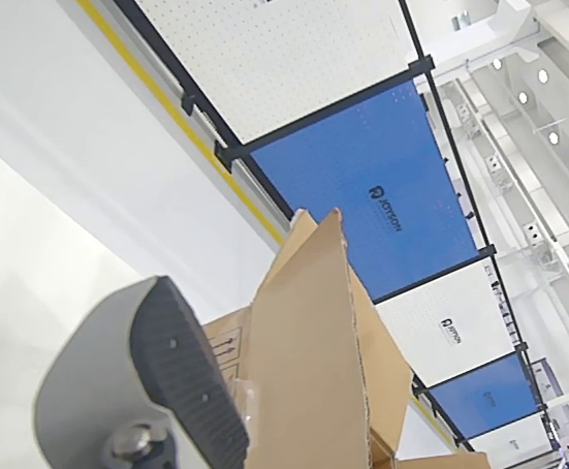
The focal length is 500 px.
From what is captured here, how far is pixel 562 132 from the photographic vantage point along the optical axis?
7.92 meters

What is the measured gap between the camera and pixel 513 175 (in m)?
7.67

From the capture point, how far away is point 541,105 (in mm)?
8088

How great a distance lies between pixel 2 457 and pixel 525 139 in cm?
922.2

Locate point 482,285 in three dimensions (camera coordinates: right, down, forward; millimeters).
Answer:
(1357, 344, 3259)

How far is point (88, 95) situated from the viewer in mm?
1965

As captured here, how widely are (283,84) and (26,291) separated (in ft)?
7.09

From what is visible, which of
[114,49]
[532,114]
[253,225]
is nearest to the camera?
[114,49]

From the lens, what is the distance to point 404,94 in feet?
8.16

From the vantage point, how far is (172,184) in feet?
7.24

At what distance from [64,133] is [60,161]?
0.400 ft

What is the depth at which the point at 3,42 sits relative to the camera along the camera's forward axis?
1706 mm

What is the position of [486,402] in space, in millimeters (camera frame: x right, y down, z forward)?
(1774, 1517, 4087)

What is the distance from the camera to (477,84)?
866.4 centimetres

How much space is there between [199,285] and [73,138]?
2.104ft

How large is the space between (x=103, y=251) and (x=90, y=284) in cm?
4.9

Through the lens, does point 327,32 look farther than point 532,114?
No

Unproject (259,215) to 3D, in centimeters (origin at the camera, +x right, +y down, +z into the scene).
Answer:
(-12.9, -10.3, 287.8)

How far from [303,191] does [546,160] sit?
6902 mm

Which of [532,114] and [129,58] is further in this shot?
[532,114]

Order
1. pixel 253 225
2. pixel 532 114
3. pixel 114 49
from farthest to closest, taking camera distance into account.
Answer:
1. pixel 532 114
2. pixel 253 225
3. pixel 114 49

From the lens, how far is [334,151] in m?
2.69
